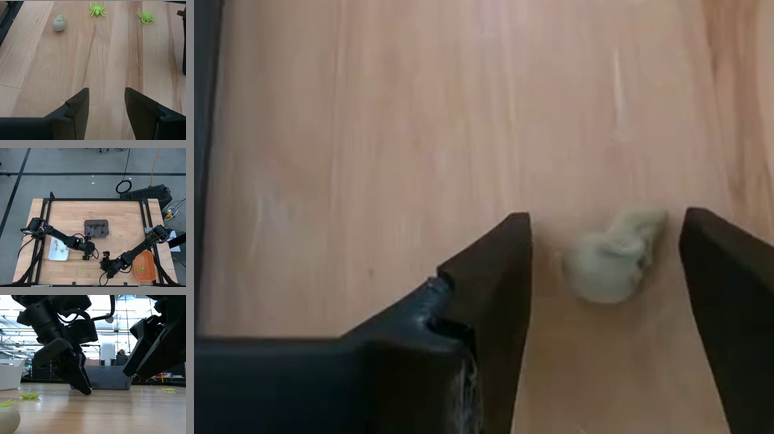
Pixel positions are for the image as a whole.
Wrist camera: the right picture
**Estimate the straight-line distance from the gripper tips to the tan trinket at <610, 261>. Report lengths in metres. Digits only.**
0.011

